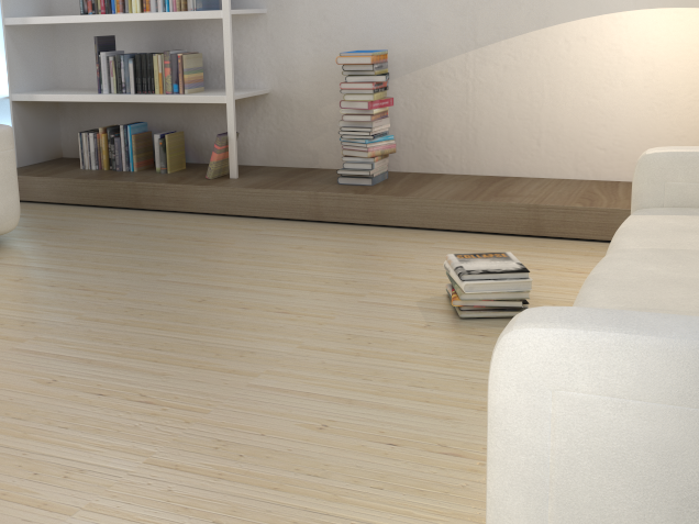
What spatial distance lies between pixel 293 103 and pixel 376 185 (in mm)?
889

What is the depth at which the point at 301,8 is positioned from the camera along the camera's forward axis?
5.55 metres

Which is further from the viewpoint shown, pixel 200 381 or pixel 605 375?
pixel 200 381

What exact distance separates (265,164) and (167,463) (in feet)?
12.0

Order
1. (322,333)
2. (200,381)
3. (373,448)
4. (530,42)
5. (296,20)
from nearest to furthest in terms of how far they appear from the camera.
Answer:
(373,448), (200,381), (322,333), (530,42), (296,20)

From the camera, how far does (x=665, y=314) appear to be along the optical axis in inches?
64.9

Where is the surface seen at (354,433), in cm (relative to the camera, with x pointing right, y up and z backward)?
(1, -45, -256)

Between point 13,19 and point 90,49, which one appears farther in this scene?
point 90,49

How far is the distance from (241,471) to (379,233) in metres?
2.56

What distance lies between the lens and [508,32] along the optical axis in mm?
5158

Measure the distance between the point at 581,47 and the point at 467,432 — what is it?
3.04m

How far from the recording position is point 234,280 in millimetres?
4002

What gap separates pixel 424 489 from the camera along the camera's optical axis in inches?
89.2

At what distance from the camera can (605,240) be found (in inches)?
178

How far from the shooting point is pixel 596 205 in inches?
179

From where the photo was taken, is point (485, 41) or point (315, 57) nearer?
point (485, 41)

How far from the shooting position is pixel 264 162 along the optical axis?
5.88 meters

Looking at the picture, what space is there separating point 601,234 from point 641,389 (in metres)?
3.05

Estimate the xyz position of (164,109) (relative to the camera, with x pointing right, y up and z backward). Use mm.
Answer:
(-1168, 964, -6060)

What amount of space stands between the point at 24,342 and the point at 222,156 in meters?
2.39

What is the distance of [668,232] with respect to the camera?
3037 millimetres

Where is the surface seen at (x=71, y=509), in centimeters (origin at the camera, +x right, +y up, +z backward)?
(-62, -56, -217)

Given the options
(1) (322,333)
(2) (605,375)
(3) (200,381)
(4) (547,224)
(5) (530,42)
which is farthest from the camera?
(5) (530,42)
